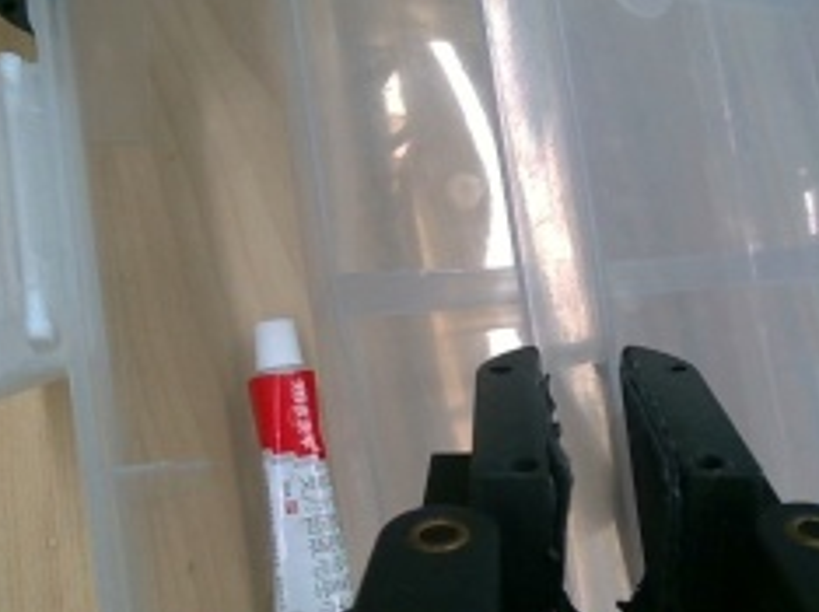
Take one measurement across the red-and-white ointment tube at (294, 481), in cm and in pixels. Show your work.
Actual size ≈ 1.8 cm
Endpoints: (267, 485), (326, 478)
Size in the image = √((326 − 267)² + (485 − 478)²) = 59 px
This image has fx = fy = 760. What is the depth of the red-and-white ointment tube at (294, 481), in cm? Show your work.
Distance from the camera = focal length × actual size ÷ size in the image = 760 × 1.8 ÷ 59 = 23.2 cm
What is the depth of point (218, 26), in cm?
27.9
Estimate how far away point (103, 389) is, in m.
0.155
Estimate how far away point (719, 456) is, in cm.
8.1
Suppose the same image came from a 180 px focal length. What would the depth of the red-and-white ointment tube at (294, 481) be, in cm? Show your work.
Distance from the camera = focal length × actual size ÷ size in the image = 180 × 1.8 ÷ 59 = 5.5 cm
